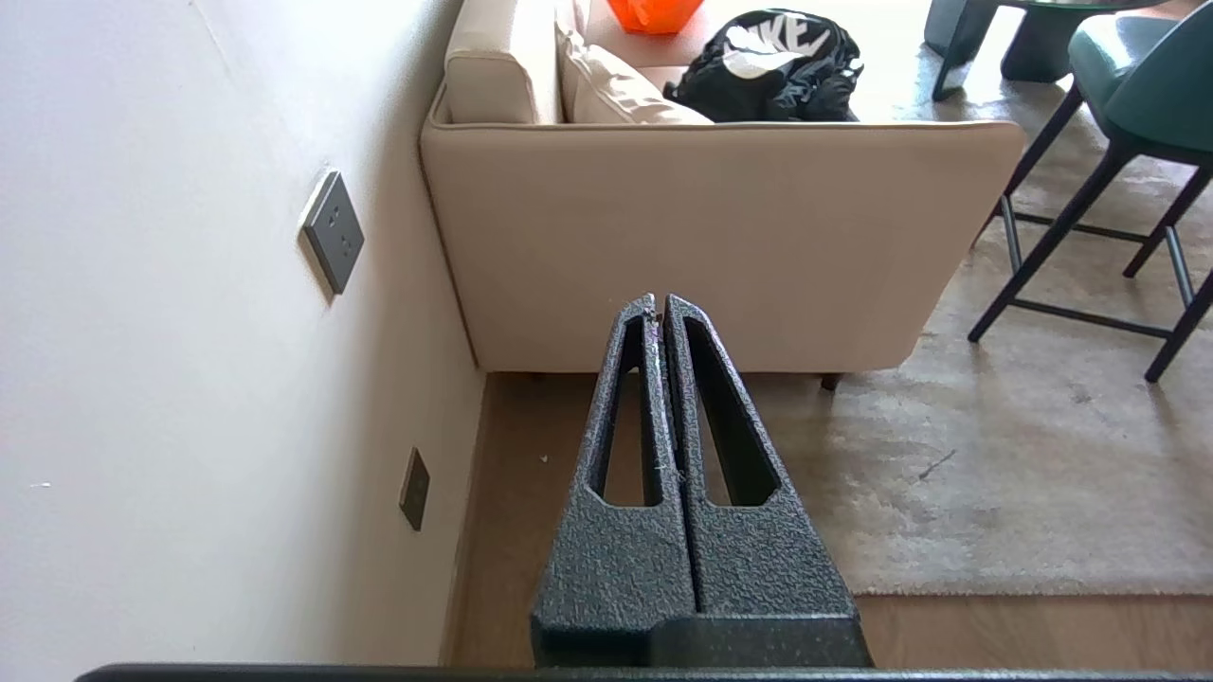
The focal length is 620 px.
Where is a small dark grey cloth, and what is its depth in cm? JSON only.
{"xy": [777, 67], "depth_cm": 119.8}
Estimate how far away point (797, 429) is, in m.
1.30
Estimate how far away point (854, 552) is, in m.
1.13
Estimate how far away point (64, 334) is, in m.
0.28
